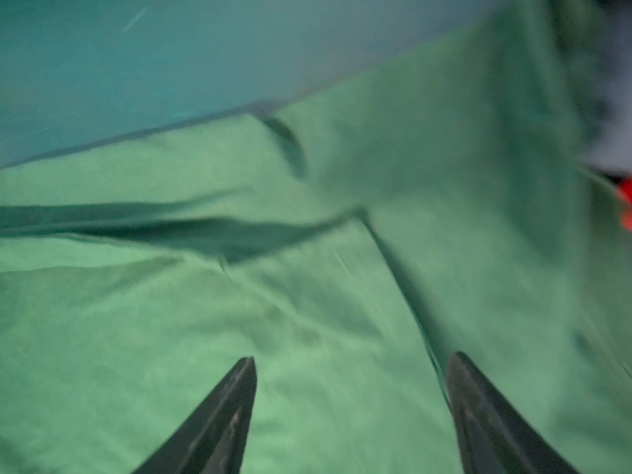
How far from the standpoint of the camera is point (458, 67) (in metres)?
0.146

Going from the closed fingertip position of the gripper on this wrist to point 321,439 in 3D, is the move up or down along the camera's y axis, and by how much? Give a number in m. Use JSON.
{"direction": "down", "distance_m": 0.084}

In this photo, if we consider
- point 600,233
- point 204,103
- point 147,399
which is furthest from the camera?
point 147,399

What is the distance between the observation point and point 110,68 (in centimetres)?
20.6

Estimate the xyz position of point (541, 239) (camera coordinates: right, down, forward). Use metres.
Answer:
(0.134, 0.002, 0.144)

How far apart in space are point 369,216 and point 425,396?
114mm

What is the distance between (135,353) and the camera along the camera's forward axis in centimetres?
22.1

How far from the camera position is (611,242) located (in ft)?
0.444

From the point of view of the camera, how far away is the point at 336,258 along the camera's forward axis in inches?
6.86

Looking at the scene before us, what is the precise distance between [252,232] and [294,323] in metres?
0.064

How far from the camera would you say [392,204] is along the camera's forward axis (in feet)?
0.536

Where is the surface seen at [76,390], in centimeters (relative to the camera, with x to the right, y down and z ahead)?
(-18.8, 11.3, 23.9)

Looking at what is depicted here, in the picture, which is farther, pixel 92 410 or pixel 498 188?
pixel 92 410

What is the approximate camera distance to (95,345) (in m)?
0.229

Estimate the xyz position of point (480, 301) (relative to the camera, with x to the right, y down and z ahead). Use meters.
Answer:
(0.102, 0.037, 0.156)

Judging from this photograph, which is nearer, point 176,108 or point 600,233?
point 600,233

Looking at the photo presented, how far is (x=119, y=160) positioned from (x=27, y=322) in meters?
0.151

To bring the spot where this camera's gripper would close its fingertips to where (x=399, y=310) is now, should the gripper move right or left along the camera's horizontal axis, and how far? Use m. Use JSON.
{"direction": "right", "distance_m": 0.046}

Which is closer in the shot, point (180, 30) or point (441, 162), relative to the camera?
point (441, 162)

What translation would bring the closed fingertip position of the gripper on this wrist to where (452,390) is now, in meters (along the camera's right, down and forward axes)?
(0.035, 0.000, -0.014)

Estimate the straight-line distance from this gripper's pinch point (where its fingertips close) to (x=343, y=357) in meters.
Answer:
0.088

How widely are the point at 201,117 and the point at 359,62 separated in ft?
0.371

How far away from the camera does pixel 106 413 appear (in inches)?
9.20

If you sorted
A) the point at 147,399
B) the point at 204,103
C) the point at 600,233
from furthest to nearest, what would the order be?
the point at 147,399 > the point at 204,103 > the point at 600,233

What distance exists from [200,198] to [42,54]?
0.169 metres

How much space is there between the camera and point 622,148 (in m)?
0.087

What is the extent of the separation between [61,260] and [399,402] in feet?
0.871
